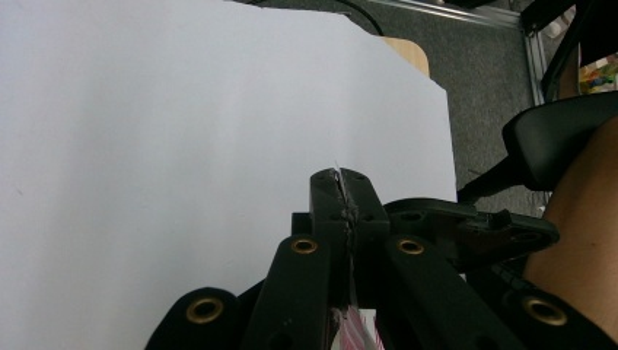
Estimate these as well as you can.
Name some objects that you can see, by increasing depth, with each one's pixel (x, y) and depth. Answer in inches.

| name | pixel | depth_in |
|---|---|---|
| white paper sheet | [152, 153] | 9.7 |
| black office chair | [541, 142] | 12.5 |

